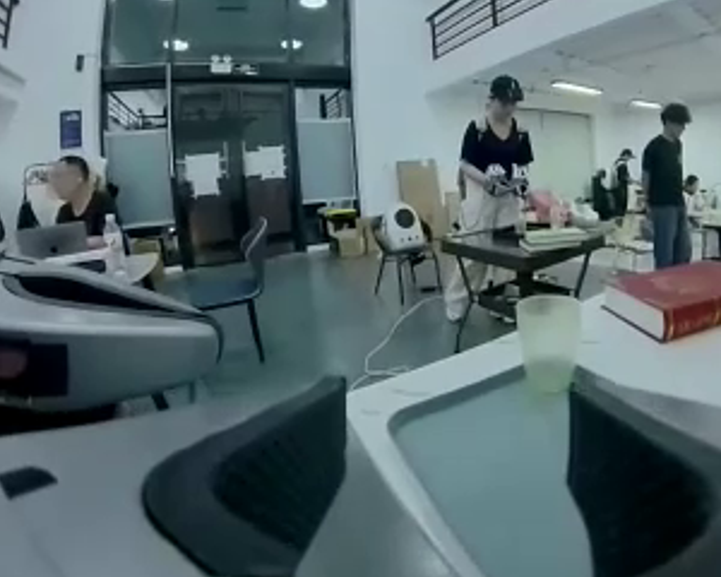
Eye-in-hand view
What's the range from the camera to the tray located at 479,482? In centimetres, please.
29.1 centimetres
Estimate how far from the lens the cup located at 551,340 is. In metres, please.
0.363 metres
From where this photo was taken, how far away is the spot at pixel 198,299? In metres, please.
2.204 metres
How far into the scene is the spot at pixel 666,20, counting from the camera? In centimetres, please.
196.2 centimetres
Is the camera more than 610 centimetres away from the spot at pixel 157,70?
no
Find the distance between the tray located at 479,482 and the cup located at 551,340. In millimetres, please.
170 millimetres
